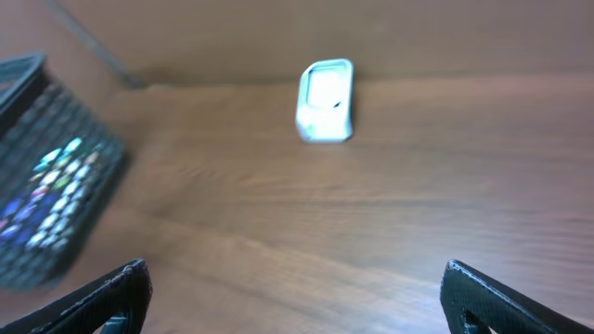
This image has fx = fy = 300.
Operator: Please report the distance between the lens and the surface at x=227, y=185. Report lengths in cm. Just the number.
Robot: 59.8
Operator: Estimate the distance between the camera and the basket at x=46, y=195. Report lengths in cm. Just the number.
Robot: 56.6
Operator: Please tell me the depth of the surface at x=340, y=95 as seen from the camera. Report lengths in cm. Just the number.
Robot: 52.5
